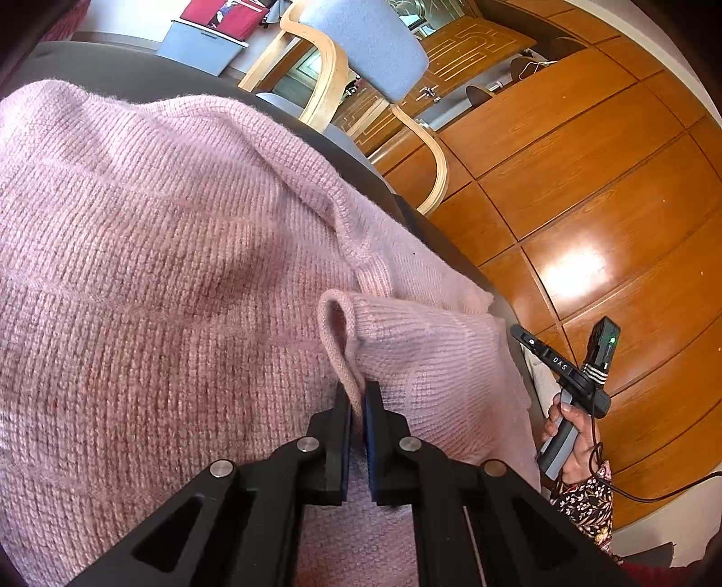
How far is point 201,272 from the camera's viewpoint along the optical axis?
0.104 meters

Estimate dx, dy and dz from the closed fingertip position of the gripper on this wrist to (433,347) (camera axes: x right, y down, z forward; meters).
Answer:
(0.048, -0.014, 0.032)

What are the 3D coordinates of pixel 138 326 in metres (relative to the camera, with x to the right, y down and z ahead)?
(-0.078, 0.004, 0.079)

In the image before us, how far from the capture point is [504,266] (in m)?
1.050

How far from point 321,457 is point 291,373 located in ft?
0.154

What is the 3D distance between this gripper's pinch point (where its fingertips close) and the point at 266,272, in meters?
0.070

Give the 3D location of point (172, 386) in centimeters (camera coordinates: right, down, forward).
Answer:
(-6.5, 2.6, 8.1)

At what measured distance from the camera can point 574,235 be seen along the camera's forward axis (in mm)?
837

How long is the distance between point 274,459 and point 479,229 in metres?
1.256

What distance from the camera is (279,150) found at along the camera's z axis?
14.5cm

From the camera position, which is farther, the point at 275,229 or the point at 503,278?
the point at 503,278

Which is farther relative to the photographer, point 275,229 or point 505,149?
point 505,149

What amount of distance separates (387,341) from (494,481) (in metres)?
0.085

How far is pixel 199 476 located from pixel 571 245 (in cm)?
125.1

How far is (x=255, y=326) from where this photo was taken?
116mm

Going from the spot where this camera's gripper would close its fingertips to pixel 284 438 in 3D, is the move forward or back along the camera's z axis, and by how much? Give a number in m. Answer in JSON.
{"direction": "back", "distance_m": 0.030}

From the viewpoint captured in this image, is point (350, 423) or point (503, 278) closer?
point (350, 423)

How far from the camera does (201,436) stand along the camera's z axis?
0.268ft

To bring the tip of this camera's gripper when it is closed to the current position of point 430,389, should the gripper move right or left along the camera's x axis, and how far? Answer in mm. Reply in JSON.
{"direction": "right", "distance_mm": 44}

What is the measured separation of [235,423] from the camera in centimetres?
9.2

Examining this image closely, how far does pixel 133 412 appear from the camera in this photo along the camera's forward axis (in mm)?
67

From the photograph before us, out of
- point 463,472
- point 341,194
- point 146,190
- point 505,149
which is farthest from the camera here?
point 505,149

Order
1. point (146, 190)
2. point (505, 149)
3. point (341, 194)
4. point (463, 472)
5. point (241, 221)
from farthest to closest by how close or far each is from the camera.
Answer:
point (505, 149)
point (341, 194)
point (241, 221)
point (146, 190)
point (463, 472)

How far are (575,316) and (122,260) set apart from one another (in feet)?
4.081

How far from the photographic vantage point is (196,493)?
0.179 ft

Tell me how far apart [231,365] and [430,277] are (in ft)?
0.588

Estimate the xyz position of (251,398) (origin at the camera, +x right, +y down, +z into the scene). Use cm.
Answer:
(-4.1, 3.3, 10.1)
